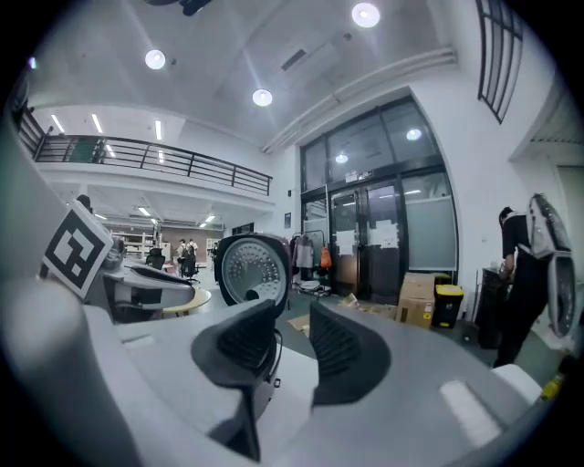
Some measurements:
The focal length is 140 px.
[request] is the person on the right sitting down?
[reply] no, they're standing.
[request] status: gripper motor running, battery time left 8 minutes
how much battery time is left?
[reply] there are 8 minutes of battery time left.
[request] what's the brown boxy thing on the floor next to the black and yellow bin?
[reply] that's a cardboard box.
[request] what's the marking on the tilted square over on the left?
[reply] it has a black and white blocky pattern, like a fiducial tag.
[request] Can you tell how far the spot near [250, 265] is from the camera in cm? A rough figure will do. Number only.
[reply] 40
